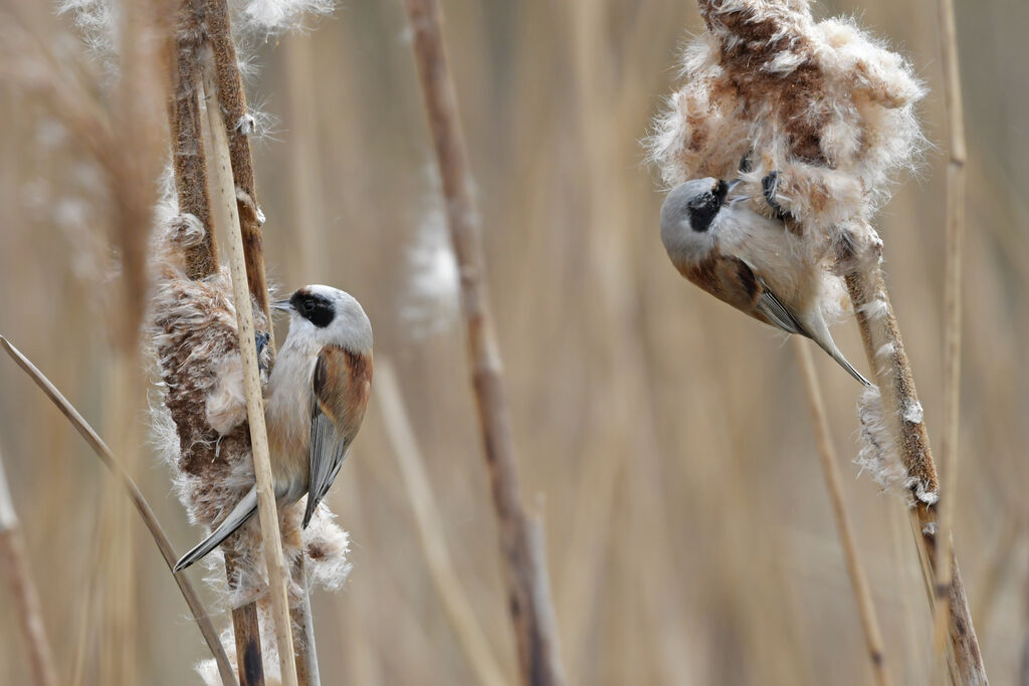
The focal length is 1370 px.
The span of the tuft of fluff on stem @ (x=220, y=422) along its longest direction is 12.9 centimeters.
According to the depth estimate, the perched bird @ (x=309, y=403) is 43.9 centimeters from the camera.
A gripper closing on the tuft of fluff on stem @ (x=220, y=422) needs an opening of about 3.5 centimeters.
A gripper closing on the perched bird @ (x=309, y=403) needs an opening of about 3.2 centimeters.
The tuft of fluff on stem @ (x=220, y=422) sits 37.2 centimeters from the camera.
